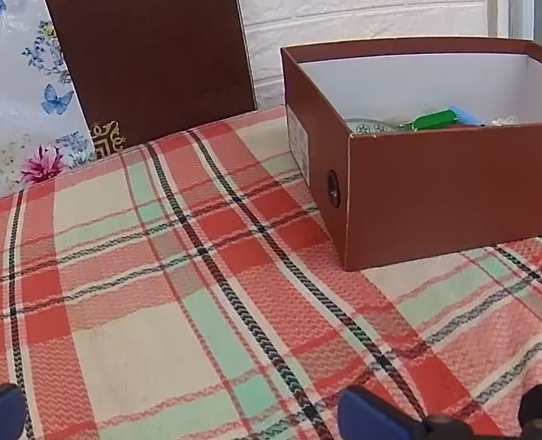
what is distance between the point at <407, 300> and the point at <325, 136>
Use centimeters. Format: JSON -> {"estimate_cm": 11.6}
How far away does the point at <407, 300> sit from the point where this was shot, in centimeters? Format: JSON -> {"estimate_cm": 29.0}
The point at <252, 273> closer than the point at <101, 179>? Format: JSON -> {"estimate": true}
Quick one: depth of the point at <515, 45>, in centimeters? Format: JSON -> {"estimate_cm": 42.3}
In this picture, how far from the camera is the point at <254, 237>, in centimeters? Format: JSON -> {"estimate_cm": 35.5}
what depth is the point at <175, 232> at
Use centimeters. Format: JSON -> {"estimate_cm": 37.1}
